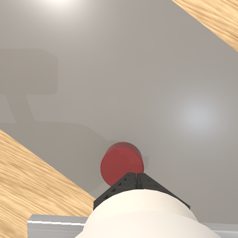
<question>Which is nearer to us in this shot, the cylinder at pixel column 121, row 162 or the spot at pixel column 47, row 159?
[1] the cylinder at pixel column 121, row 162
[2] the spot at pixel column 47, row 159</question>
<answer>1</answer>
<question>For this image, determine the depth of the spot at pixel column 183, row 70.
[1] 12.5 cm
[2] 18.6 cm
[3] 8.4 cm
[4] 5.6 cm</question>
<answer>2</answer>
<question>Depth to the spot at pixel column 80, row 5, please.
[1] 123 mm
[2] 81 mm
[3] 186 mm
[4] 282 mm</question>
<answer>3</answer>
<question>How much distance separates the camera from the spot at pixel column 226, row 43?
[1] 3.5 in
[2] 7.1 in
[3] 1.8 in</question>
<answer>2</answer>
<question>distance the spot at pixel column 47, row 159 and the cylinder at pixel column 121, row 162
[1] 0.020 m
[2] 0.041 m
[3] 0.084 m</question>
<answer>3</answer>
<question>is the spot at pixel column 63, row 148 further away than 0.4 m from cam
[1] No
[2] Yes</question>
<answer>1</answer>
